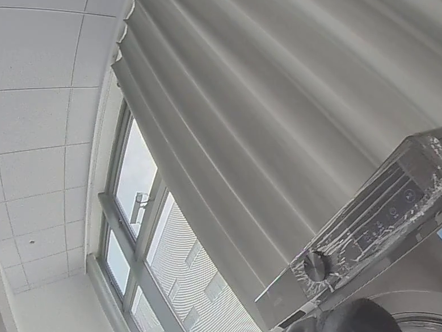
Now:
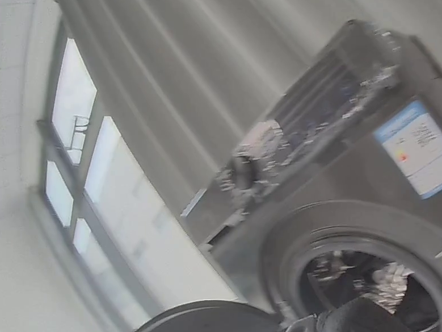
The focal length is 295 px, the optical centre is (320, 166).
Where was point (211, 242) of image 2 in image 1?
[282, 325]
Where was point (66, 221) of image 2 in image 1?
[123, 288]
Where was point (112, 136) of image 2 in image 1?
[168, 208]
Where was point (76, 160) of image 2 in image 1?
[136, 232]
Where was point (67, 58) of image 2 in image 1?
[130, 139]
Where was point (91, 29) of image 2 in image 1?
[153, 113]
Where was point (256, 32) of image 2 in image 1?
[311, 121]
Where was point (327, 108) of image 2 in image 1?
[393, 213]
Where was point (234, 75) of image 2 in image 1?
[293, 161]
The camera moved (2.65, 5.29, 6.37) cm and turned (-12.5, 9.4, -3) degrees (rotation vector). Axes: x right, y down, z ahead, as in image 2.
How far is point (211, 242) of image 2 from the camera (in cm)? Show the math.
In image 1: (282, 325)
Lens distortion: too large to triangulate
Depth ~ 62.2 cm
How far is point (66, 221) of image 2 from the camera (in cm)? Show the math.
In image 1: (123, 288)
Lens distortion: too large to triangulate
Depth ~ 288.3 cm
